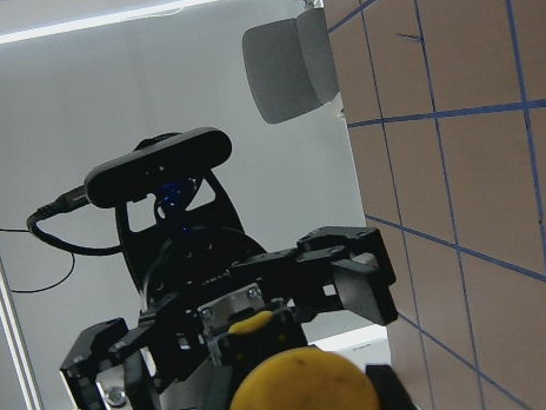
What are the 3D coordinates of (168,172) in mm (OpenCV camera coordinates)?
(-58, -18, 305)

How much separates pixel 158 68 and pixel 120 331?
2129 mm

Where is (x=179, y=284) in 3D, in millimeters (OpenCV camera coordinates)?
(-49, 42, 288)

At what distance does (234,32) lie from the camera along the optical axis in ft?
7.456

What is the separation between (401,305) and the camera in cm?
133.0

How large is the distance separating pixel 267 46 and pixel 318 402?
6.775ft

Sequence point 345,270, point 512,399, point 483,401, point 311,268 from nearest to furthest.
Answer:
point 345,270 < point 311,268 < point 512,399 < point 483,401

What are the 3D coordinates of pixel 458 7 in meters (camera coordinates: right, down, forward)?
(0.267, -0.285, 0.794)

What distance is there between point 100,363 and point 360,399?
0.133 m

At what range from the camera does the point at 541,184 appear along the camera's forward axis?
2.332 feet

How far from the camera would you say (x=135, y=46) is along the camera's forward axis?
2234 millimetres

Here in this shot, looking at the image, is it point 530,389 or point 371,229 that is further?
point 530,389

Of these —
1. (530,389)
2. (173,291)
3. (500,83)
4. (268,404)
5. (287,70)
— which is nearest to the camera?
(268,404)

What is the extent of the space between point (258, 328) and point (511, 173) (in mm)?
689

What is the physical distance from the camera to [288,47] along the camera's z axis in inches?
82.34

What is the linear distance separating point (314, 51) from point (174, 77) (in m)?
0.605

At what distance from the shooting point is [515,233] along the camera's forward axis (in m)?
0.793

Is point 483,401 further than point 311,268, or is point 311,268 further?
point 483,401

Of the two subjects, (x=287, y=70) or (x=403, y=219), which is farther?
(x=287, y=70)

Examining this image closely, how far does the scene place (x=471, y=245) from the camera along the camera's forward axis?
0.929 meters

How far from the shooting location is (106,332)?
257 millimetres

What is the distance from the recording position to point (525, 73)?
2.255 ft

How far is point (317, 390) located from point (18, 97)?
2.370m
